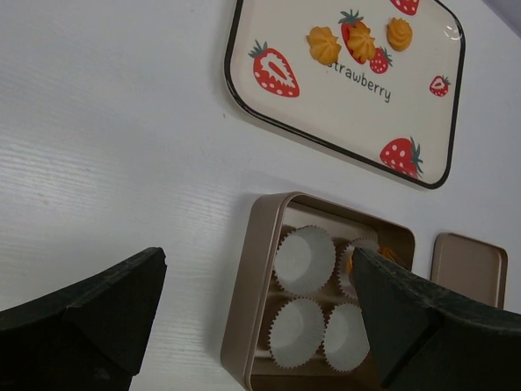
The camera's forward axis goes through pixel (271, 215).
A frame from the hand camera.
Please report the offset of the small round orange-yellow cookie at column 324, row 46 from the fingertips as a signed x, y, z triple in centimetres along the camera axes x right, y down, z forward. 6.4, -20.2, 22.6
